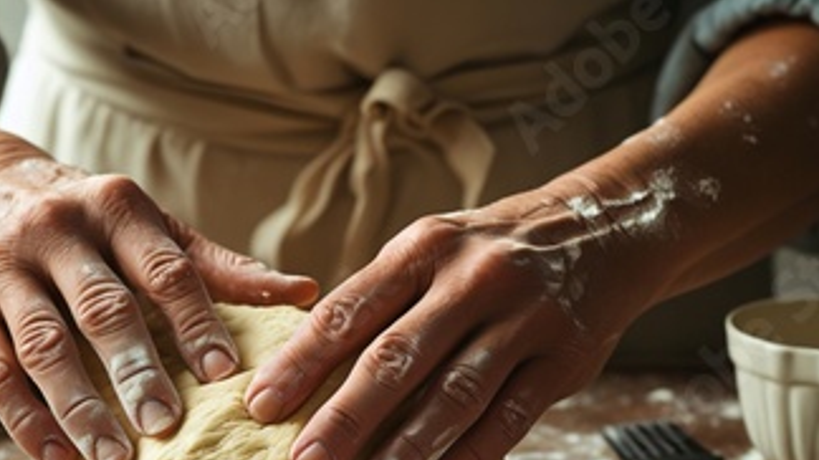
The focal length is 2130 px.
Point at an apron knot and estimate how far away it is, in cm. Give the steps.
Pixel: (372, 168)
Edge pixels: (256, 256), (461, 104)
Span in pixels = sqrt((461 - 256)^2 + (256 - 104)^2) = 255 px
Real span: about 15.2 cm
Distance = focal length * real span / span in pixels = 2130 * 15.2 / 255 = 127.0 cm
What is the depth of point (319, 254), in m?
1.306
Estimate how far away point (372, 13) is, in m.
1.224
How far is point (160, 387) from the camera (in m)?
1.019
